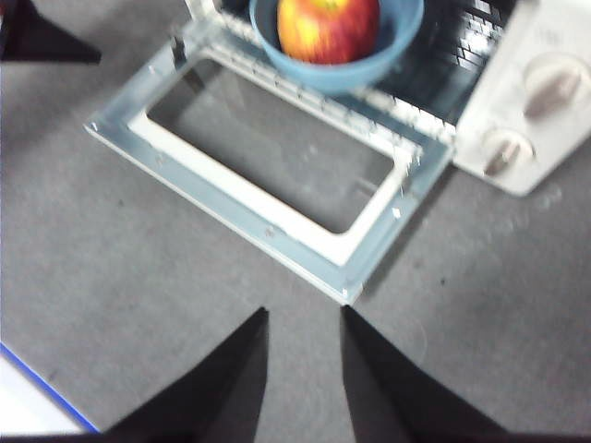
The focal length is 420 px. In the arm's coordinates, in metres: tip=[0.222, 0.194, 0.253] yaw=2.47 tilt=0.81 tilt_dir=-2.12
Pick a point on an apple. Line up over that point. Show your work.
Apple: pixel (327, 28)
Going straight down, the gripper lands at: (335, 378)
Offset right in the picture: about 0.003 m
Offset up in the picture: about 0.226 m
Picture right, in the arm's axes = (cos(yaw), sin(yaw)) = (cos(2.47), sin(2.47)) = (-0.783, 0.622)
Picture up, in the arm's axes = (-sin(yaw), cos(yaw)) = (-0.622, -0.783)
Move = offset right * picture right + offset up * picture up = 0.003 * (-0.783, 0.622) + 0.226 * (-0.622, -0.783) = (-0.143, -0.175) m
New position = tip + move = (0.222, 0.194) + (-0.143, -0.175) = (0.079, 0.019) m
Distance to move = sqrt((-0.143)^2 + (-0.175)^2) = 0.226 m
Already lined up (within 0.02 m)? 0.226 >= 0.02, so no
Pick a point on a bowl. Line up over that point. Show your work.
Bowl: pixel (341, 71)
Going straight down, the gripper lands at: (335, 378)
Offset right in the picture: about 0.012 m
Offset up in the picture: about 0.200 m
Picture right, in the arm's axes = (cos(yaw), sin(yaw)) = (cos(2.47), sin(2.47)) = (-0.783, 0.622)
Picture up, in the arm's axes = (-sin(yaw), cos(yaw)) = (-0.622, -0.783)
Move = offset right * picture right + offset up * picture up = 0.012 * (-0.783, 0.622) + 0.200 * (-0.622, -0.783) = (-0.134, -0.149) m
New position = tip + move = (0.222, 0.194) + (-0.134, -0.149) = (0.088, 0.045) m
Distance to move = sqrt((-0.134)^2 + (-0.149)^2) = 0.200 m
Already lined up (within 0.02 m)? 0.200 >= 0.02, so no
